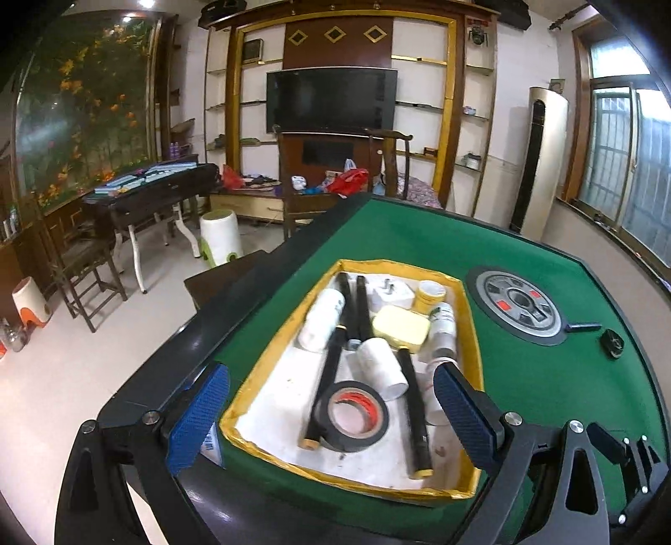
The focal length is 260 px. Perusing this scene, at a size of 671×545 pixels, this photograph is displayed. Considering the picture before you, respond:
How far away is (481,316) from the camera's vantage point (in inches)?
13.27

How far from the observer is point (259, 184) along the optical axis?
7.885 feet

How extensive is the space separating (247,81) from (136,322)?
8.254 feet

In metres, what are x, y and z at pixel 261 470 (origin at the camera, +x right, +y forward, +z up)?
(-0.054, 0.161, -0.143)

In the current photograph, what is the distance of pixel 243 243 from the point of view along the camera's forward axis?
80.26 inches

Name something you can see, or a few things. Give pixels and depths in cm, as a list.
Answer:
- yellow tin (400, 329): 27.7 cm
- black tape roll (352, 415): 20.7 cm
- white plug (391, 294): 32.2 cm
- white stool (220, 243): 164.8 cm
- yellow-rimmed tray (268, 356): 21.9 cm

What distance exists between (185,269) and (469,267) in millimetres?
1861

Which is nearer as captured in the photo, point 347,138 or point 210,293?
point 210,293

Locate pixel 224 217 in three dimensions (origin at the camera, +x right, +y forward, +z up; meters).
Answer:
(-0.720, 1.596, 0.484)

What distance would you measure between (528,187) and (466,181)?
1.970 ft

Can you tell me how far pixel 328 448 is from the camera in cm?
17.9

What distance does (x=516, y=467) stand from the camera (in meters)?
0.041

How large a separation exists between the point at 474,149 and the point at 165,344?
2.429 m

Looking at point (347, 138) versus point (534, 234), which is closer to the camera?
point (534, 234)

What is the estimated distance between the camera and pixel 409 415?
19.8 centimetres

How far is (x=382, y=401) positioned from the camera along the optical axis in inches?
7.95

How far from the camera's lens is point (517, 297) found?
384mm

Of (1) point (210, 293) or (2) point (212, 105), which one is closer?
(1) point (210, 293)
